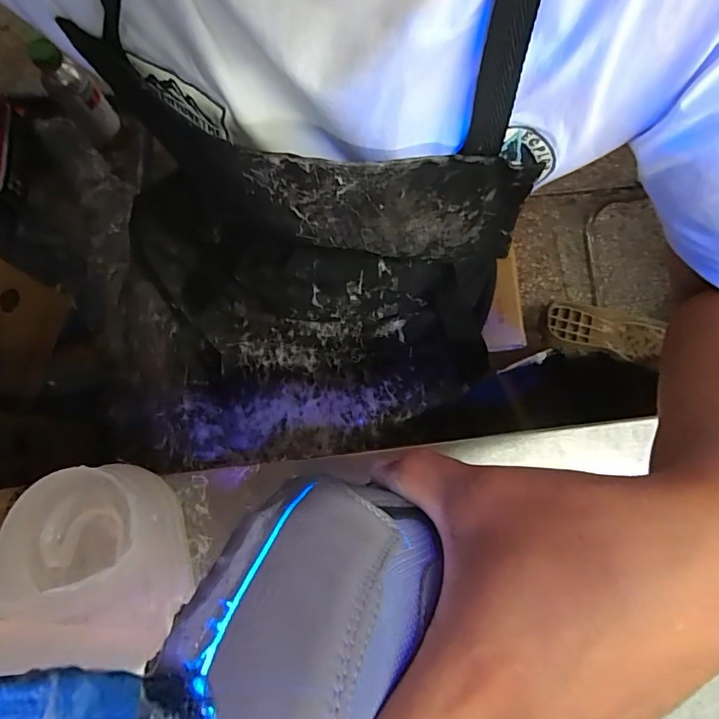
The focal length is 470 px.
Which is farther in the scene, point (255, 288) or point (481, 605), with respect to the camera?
point (255, 288)

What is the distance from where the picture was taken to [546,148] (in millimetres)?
249

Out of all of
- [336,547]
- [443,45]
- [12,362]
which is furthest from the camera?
[12,362]

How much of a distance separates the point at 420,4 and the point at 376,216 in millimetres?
117

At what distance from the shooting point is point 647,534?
14.0 centimetres

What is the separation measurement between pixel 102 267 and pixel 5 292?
21.4cm

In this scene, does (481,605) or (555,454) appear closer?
(481,605)

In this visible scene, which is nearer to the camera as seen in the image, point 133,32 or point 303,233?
point 133,32

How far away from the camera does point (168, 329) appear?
1.668 ft

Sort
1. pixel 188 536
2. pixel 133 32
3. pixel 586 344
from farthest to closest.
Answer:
1. pixel 586 344
2. pixel 188 536
3. pixel 133 32

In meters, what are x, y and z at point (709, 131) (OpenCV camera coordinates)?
(0.162, -0.106, 0.219)

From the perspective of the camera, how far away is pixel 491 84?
21.3 cm

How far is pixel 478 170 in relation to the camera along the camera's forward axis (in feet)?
0.835

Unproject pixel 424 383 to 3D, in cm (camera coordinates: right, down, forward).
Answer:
(6.6, 2.5, 47.7)

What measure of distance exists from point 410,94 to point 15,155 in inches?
47.99

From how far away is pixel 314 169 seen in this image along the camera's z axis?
0.241m

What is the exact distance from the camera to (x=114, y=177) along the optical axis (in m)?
1.127

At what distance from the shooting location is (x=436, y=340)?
47.8 cm

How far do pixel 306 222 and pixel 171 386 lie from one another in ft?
0.910

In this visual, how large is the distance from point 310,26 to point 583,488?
0.707ft

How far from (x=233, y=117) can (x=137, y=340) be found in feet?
1.185

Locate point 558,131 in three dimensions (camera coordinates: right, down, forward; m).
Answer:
(0.100, -0.115, 0.238)

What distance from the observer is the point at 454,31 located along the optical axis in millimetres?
196
